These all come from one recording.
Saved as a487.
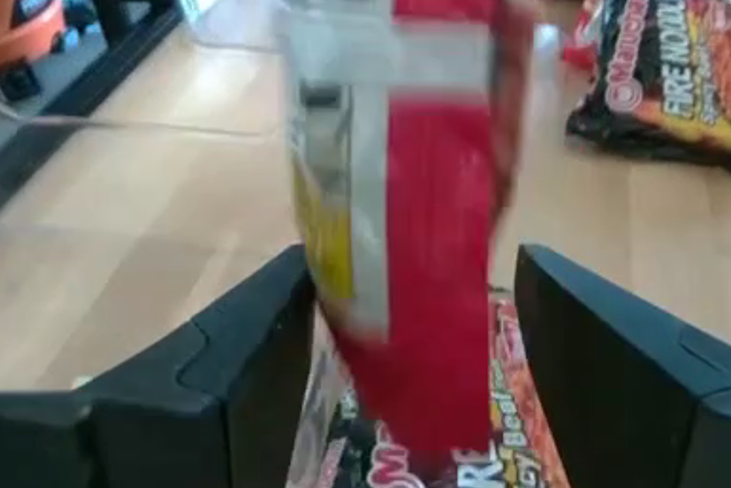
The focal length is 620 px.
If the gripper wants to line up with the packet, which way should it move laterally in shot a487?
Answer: right
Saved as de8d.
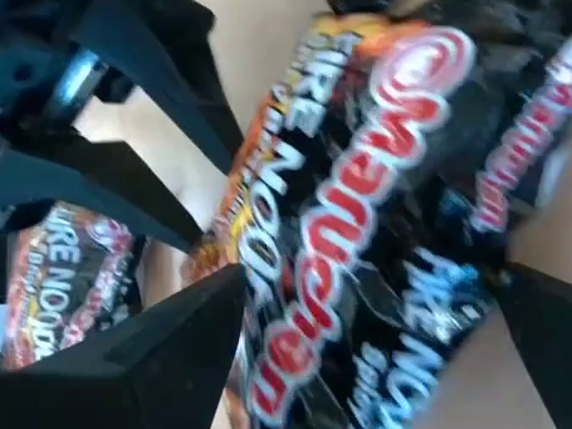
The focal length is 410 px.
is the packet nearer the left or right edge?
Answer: right
